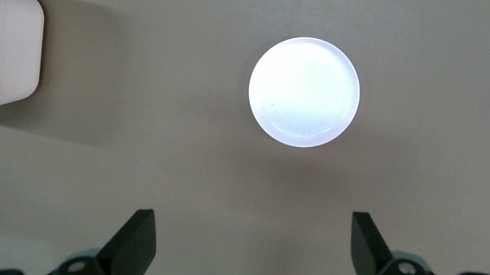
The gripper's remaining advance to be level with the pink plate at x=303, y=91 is 16.3 inches.
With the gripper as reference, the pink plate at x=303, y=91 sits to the right.
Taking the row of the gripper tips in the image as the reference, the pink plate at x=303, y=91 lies above it.
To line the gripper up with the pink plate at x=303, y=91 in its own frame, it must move 0.9 inches up.
